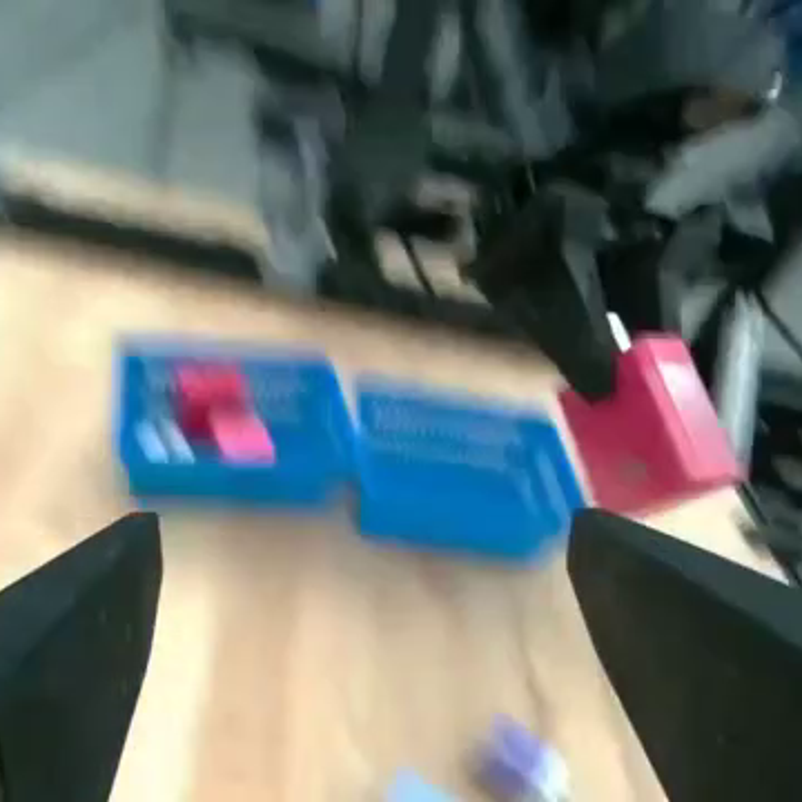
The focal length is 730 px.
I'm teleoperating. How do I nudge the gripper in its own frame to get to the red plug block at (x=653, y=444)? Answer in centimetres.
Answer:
Right by 11.4 centimeters, then down by 4.2 centimeters, then forward by 13.5 centimeters.
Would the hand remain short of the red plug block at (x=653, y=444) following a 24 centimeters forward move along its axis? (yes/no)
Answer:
No.
